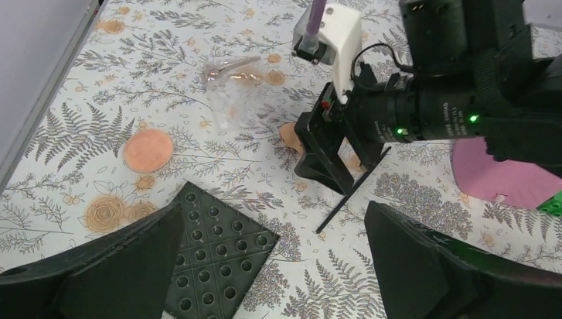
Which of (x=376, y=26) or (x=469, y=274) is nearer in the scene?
(x=469, y=274)

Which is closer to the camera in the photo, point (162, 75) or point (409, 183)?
point (409, 183)

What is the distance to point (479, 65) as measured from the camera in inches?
8.65

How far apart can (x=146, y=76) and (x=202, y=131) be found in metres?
0.123

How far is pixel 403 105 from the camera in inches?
10.89

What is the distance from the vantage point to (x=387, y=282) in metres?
0.119

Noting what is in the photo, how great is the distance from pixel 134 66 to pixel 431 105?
0.402 metres

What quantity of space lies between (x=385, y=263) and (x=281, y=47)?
1.506 ft

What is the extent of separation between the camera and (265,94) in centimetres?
48.0

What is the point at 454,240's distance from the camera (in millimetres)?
97

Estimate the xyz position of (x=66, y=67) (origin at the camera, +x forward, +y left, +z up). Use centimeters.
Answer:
(47.9, 31.1, 13.3)

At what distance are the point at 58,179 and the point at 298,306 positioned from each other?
0.313 metres

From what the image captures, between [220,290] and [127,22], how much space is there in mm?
430

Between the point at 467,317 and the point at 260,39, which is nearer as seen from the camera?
the point at 467,317

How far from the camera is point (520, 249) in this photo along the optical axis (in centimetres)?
41.1

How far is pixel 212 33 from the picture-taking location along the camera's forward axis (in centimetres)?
52.4

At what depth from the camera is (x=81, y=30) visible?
1.714ft

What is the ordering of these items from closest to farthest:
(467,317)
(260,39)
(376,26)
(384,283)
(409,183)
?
(467,317) → (384,283) → (409,183) → (260,39) → (376,26)

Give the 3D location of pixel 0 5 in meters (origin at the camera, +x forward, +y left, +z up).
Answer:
(0.396, 0.336, 0.184)

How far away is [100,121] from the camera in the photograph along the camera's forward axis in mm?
428

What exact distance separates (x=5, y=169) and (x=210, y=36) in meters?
0.328

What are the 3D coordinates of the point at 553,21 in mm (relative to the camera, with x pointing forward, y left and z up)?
(640, -520, 263)

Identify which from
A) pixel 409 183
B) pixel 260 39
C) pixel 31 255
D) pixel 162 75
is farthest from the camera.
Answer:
pixel 260 39
